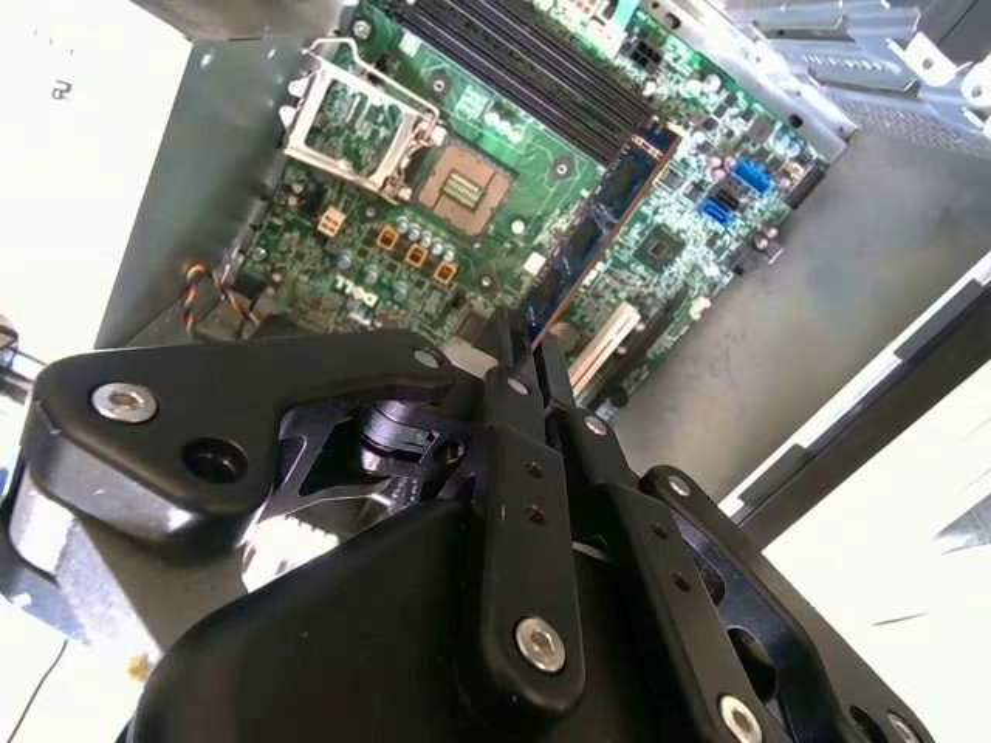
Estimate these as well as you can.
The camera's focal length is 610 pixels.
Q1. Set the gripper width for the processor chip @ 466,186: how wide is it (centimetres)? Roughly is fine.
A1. 4 centimetres.

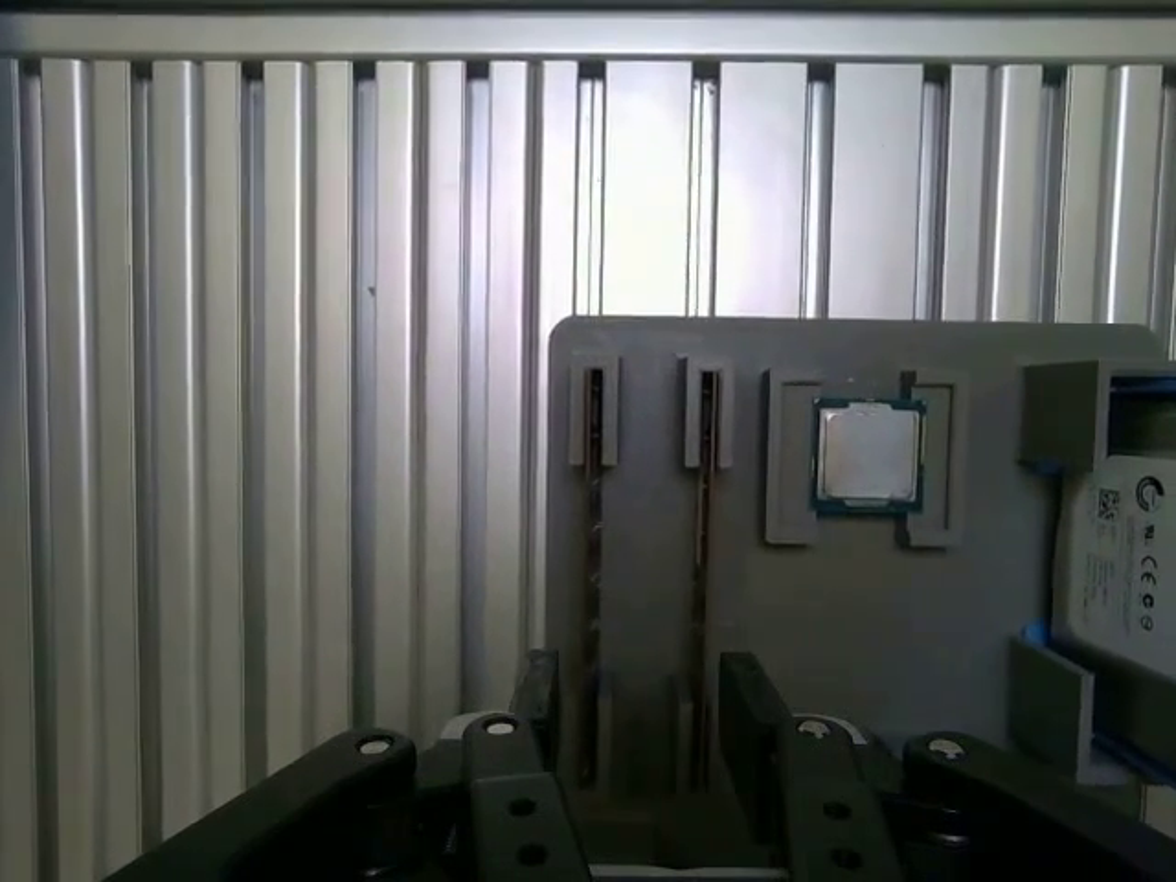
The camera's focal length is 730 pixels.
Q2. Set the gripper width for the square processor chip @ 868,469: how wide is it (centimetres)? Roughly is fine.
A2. 3 centimetres.

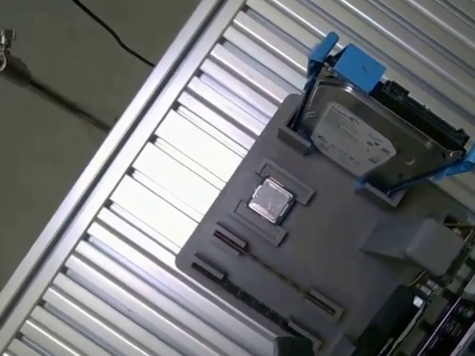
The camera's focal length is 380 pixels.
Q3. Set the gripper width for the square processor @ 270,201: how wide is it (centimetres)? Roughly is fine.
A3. 4 centimetres.

